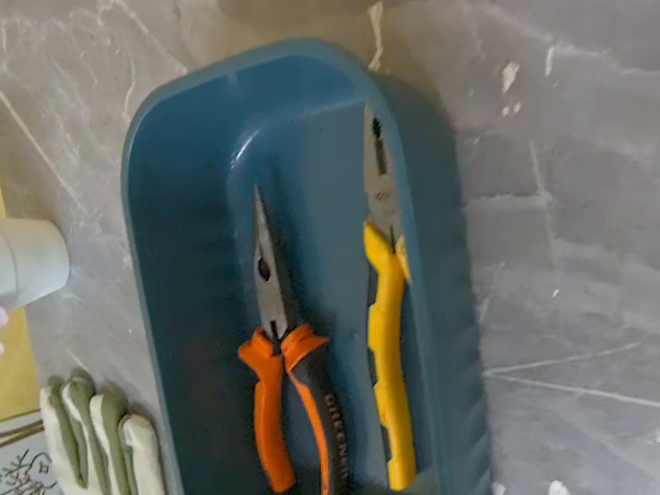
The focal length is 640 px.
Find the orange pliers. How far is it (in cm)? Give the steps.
Pixel: (285, 345)
Opposite edges: (242, 360), (328, 342)
Apparent size = sqrt((328 - 242)**2 + (360 - 342)**2) = 88 px
Real size ~ 5.0 cm
Depth = focal length * real size / apparent size = 640 * 5.0 / 88 = 36.4 cm
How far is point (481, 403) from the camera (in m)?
0.28
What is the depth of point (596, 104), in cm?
24.1
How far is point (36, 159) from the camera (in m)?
0.47
